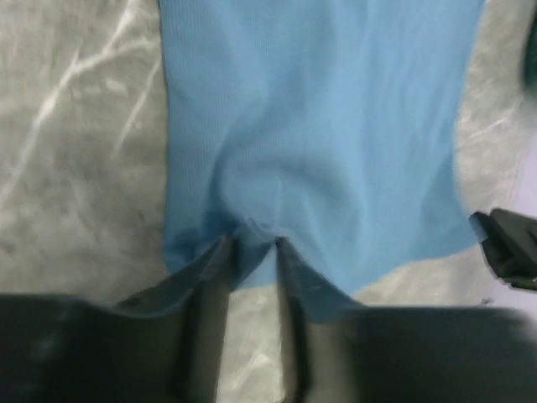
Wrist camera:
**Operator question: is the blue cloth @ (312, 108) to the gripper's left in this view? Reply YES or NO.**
NO

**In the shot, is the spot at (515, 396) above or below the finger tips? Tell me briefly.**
In the shot, the spot at (515, 396) is below the finger tips.

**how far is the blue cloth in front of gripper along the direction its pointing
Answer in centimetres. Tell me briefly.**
About 10.4 centimetres.

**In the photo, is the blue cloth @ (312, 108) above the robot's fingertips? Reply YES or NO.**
YES.

